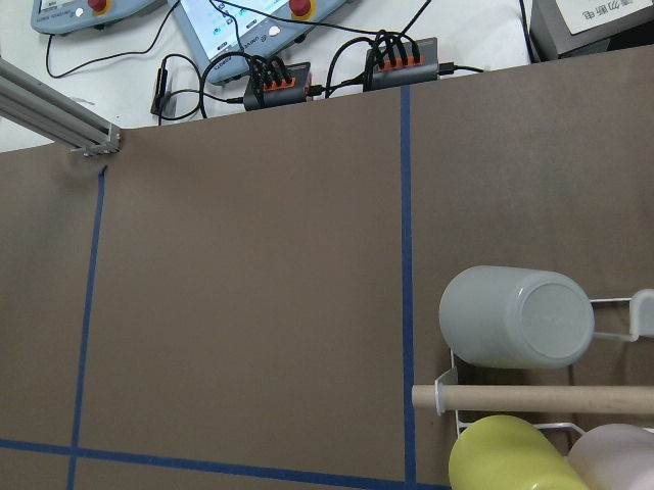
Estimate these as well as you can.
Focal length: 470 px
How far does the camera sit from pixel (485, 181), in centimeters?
about 45.8 cm

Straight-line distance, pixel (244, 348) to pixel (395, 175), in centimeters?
about 24.4 cm

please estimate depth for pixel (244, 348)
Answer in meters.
about 0.505 m

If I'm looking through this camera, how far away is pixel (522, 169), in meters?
about 0.449 m

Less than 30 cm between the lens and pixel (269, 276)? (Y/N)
N

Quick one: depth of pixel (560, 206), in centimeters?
about 43.1 cm

